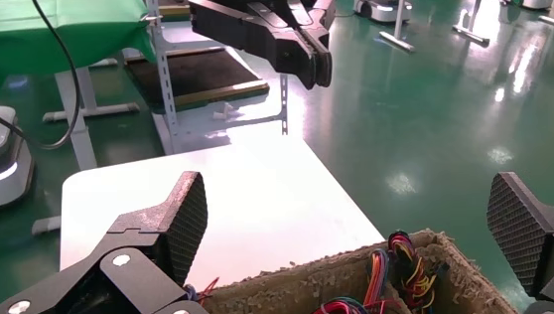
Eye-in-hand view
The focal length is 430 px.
depth from camera for the point at (x=362, y=95)
2.67 m or so.
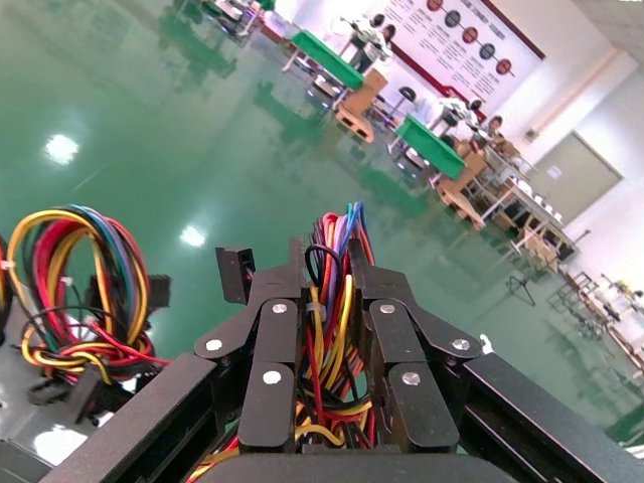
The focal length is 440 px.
depth from camera for the point at (x=603, y=97)
6.56 m or so.
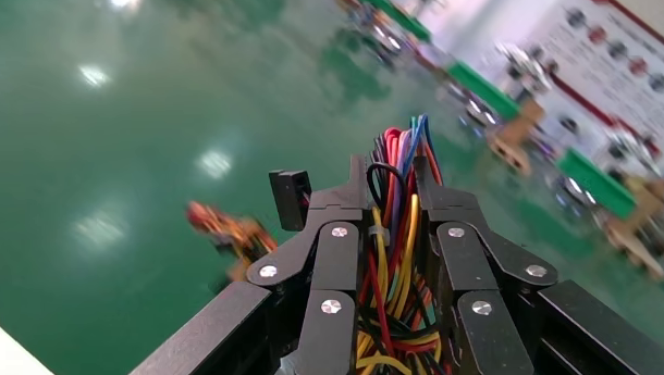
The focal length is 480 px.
depth from camera for the point at (x=247, y=76)
2.90 m or so.
